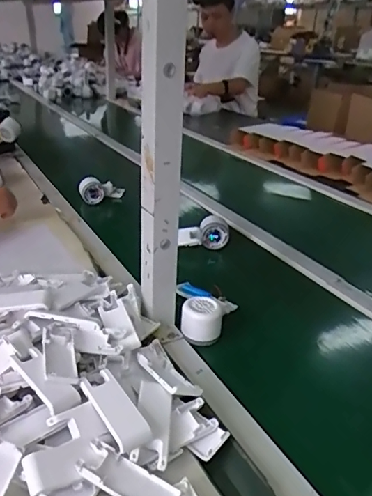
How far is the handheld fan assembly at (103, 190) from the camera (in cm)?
120.3
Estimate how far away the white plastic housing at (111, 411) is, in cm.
50.7
